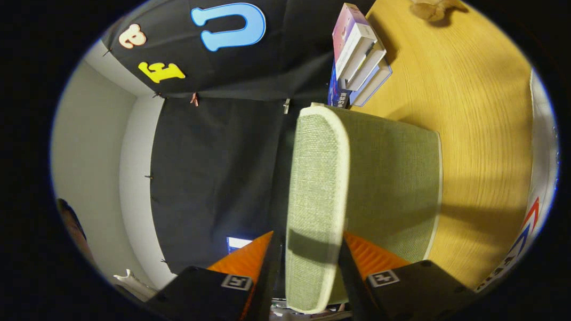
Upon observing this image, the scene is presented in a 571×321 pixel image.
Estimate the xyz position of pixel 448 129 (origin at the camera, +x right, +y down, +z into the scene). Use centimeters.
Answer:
(19.8, -4.6, 14.2)

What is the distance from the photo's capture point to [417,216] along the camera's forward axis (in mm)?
138

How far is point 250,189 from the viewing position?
3.646 feet

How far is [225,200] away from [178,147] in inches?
25.62

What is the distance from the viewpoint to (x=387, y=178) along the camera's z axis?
139mm

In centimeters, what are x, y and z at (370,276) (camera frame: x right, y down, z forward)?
(3.7, 6.2, 5.6)

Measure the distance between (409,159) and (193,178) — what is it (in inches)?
52.73

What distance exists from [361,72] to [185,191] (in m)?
1.378

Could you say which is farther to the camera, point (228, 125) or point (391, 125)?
point (228, 125)

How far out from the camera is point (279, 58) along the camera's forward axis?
2.399 feet

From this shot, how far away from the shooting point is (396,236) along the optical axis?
133mm

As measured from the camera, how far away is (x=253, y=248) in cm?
10.2

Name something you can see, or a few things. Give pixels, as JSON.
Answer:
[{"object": "person", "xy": [72, 225]}, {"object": "wooden table", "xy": [479, 122]}]

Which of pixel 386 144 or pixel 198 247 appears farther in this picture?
pixel 198 247

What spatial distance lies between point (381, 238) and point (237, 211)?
110.8 cm

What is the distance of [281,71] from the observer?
0.849m

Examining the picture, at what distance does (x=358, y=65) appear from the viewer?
26.4cm

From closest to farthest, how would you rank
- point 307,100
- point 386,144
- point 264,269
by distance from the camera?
point 264,269 → point 386,144 → point 307,100
